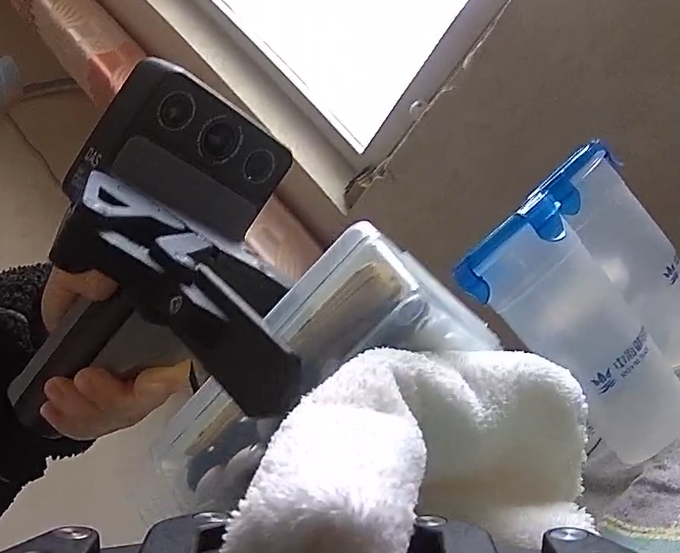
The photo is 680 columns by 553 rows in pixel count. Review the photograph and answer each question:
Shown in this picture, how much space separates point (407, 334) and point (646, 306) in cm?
33.2

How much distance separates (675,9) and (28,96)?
1.992 meters

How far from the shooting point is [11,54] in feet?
6.294

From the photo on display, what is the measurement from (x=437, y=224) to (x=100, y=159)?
102.5 cm

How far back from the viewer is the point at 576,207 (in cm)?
41.5

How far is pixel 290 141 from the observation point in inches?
59.00

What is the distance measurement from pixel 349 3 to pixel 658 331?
40.54 inches

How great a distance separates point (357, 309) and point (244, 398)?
3.4 centimetres

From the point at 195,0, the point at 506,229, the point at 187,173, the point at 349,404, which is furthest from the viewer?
the point at 195,0

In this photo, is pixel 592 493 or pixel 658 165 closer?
pixel 592 493

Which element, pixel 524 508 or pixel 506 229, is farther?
pixel 506 229

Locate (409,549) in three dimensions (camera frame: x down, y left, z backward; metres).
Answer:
(0.042, -0.011, -0.094)

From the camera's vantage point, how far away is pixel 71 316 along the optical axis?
274 mm

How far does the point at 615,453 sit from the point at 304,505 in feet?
1.126

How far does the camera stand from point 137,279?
164mm

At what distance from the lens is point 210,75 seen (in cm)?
153.4

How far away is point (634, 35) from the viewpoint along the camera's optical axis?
2.267ft

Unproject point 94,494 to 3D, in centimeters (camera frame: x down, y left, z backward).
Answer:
(65.8, 75.8, -178.9)

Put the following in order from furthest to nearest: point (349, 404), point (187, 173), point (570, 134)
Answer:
1. point (570, 134)
2. point (187, 173)
3. point (349, 404)

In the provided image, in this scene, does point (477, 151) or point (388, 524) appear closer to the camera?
point (388, 524)

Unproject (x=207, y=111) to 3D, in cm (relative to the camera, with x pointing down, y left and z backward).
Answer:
(-7.2, 5.7, -26.8)

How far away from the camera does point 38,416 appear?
281 millimetres

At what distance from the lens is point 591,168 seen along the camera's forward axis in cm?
41.8
